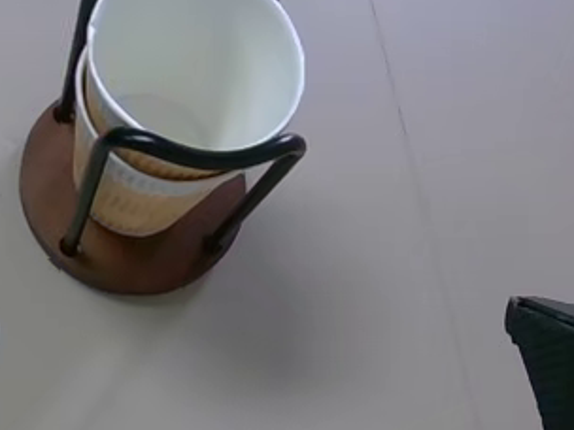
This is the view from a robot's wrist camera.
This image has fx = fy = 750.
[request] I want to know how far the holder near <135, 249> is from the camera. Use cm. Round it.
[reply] 31
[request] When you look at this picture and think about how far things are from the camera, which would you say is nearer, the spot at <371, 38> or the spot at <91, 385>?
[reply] spot at <91, 385>
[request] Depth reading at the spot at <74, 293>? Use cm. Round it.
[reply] 30
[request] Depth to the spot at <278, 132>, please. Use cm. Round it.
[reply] 24
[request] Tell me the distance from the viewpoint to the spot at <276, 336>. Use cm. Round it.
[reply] 33
